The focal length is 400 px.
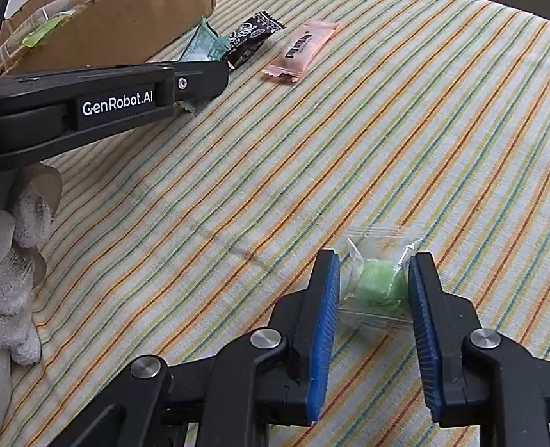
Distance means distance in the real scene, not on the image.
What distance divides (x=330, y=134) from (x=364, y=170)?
0.03 m

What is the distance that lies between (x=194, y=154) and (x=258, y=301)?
81 mm

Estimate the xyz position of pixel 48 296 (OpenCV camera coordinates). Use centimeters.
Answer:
(-11.1, 3.8, 16.7)

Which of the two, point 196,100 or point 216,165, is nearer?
point 216,165

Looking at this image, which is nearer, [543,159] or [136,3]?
[543,159]

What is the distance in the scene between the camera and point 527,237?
115 mm

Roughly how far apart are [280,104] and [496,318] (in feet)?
0.44

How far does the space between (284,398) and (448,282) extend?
72 millimetres

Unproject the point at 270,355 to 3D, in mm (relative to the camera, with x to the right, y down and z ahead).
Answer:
(-2, 28, 80)

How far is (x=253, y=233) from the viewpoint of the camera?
0.497 ft

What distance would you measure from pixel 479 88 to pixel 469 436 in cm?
14.2

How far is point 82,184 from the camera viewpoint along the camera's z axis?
0.20 metres

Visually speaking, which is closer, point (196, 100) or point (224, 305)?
point (224, 305)

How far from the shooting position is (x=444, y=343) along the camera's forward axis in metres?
0.08

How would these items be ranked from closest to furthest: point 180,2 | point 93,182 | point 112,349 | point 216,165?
1. point 112,349
2. point 216,165
3. point 93,182
4. point 180,2

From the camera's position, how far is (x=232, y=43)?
0.675 feet

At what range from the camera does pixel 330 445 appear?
0.11 m

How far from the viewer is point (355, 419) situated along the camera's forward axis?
10.8cm

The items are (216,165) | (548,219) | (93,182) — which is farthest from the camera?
(93,182)

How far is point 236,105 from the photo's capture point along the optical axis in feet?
0.63

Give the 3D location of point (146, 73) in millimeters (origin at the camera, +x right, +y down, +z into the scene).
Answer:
(-48, -50, 127)

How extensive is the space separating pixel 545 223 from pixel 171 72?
0.482 feet

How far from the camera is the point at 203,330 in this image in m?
0.14
